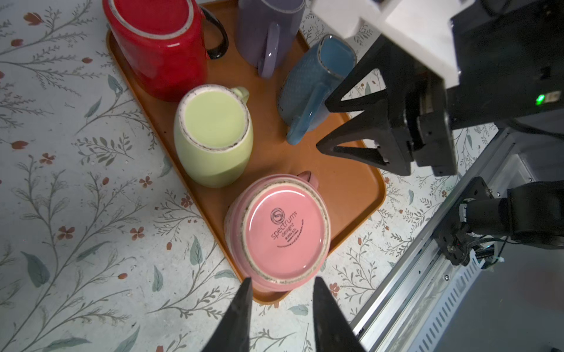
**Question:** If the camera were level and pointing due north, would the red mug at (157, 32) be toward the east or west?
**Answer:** west

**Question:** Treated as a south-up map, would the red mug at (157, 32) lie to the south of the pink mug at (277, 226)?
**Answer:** yes

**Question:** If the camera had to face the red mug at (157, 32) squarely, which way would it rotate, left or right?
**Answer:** left

